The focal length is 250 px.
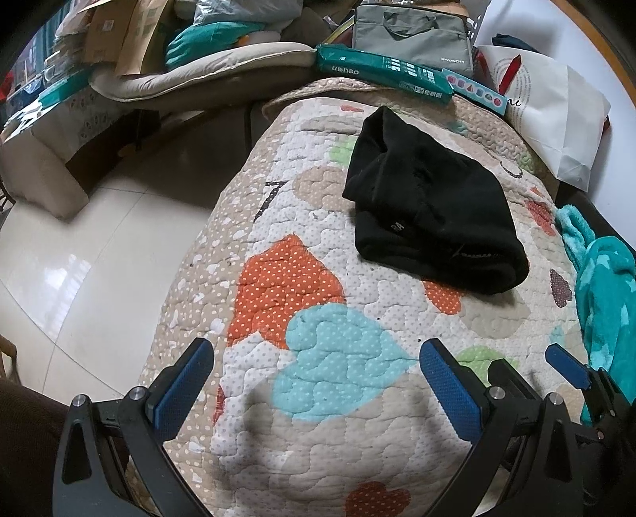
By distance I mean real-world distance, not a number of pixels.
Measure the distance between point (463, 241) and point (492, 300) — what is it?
0.323 ft

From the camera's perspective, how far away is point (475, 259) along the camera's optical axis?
0.186 m

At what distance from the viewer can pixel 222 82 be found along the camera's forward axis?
37.7 cm

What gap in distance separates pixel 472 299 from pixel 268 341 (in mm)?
195

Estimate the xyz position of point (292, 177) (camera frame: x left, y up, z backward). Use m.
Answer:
(0.027, 0.101, -0.260)

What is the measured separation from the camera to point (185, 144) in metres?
0.860

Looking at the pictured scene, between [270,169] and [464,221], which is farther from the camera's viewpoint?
[270,169]

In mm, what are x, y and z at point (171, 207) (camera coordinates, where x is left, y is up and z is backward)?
(465, 194, -665)

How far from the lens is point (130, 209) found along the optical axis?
2.095 ft

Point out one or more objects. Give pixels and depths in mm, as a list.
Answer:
- heart-patterned quilt [325, 358]: 158 mm

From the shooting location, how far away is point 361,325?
0.576ft

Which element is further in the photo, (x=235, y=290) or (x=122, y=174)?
(x=122, y=174)

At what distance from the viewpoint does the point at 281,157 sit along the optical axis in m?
0.286

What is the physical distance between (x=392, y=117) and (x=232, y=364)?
0.850 feet

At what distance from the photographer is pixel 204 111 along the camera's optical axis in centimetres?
99.9

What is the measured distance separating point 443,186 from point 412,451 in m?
0.245

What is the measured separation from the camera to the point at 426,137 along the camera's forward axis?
0.714 ft

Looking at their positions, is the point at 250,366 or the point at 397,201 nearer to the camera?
the point at 250,366
